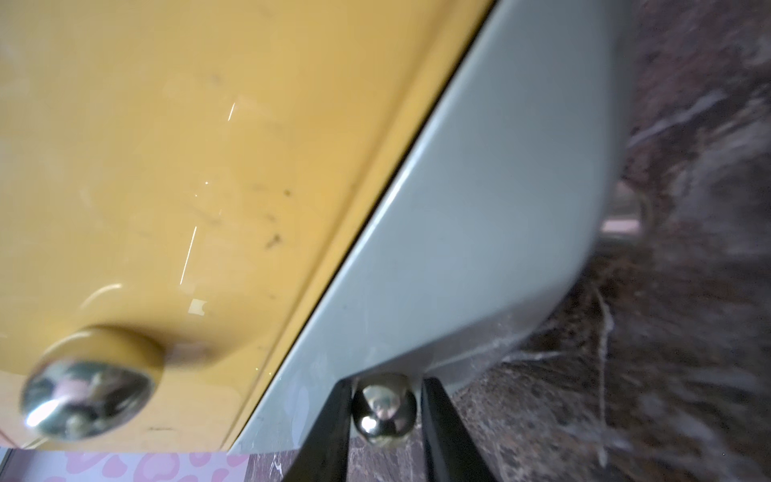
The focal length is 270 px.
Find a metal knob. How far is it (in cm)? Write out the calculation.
Pixel: (384, 405)
Edges: (351, 410), (416, 410)
Apparent size = 416 − 351 = 65 px
Physical size ≈ 2.0 cm
Depth = focal length × physical size / apparent size = 270 × 2.0 / 65 = 8.3 cm
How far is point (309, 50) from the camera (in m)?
0.039
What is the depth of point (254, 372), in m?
0.090
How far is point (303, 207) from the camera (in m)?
0.053
